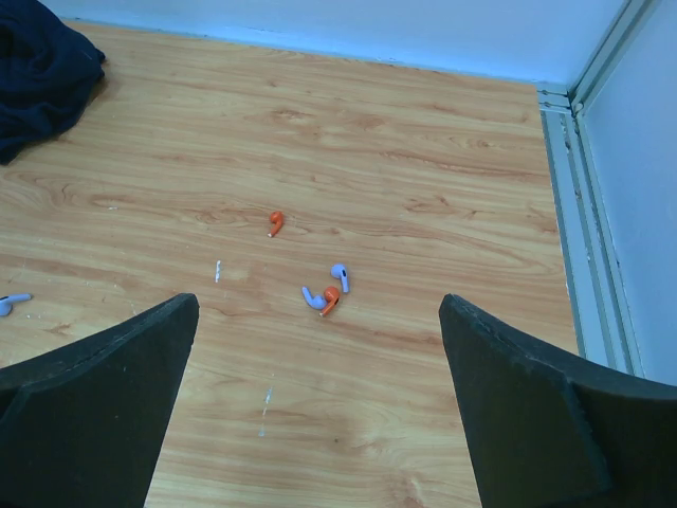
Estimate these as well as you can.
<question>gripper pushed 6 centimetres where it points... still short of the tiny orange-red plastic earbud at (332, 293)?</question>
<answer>Yes.</answer>
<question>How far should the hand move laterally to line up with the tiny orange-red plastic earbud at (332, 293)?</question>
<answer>0.4 centimetres to the right.</answer>
